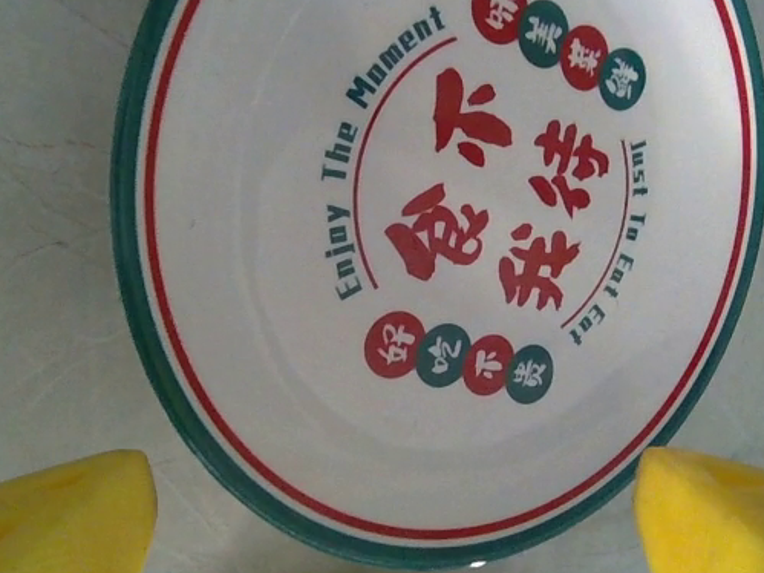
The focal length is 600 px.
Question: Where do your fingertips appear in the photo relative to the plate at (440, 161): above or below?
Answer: below

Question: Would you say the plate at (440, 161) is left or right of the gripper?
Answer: right

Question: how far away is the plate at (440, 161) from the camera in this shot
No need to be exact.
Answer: approximately 0.15 metres

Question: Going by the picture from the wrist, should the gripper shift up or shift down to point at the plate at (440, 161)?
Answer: up

